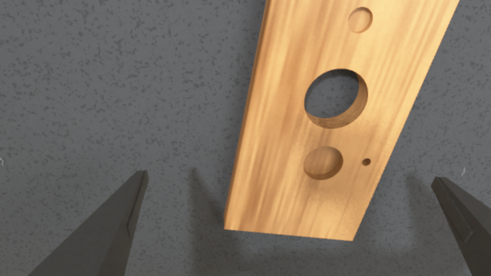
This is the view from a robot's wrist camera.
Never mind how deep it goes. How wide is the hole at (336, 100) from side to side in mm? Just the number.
28
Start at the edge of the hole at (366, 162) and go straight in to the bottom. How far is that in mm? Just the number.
4
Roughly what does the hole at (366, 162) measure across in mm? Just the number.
5
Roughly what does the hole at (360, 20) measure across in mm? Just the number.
10
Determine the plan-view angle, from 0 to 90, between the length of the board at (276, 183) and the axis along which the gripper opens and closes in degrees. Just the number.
81
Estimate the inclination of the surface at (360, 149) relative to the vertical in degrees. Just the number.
90
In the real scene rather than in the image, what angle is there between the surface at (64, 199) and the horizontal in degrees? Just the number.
0
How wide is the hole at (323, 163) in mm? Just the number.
20
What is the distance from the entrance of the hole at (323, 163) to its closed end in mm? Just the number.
5
